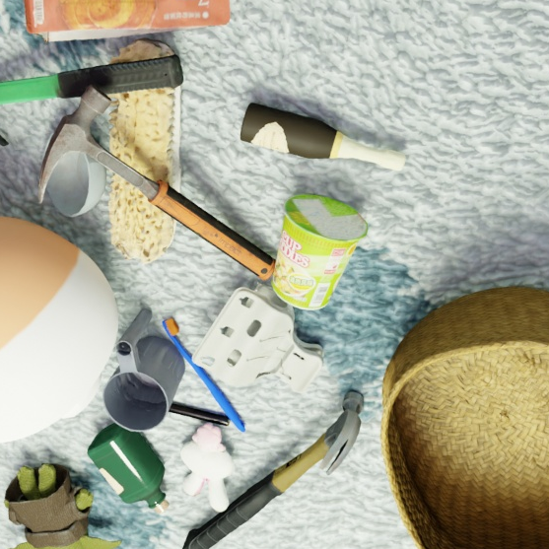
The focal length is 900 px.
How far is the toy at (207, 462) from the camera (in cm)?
119.5
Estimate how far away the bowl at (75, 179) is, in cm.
109.6
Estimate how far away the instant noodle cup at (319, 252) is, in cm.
104.5
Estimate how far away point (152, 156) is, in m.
1.04
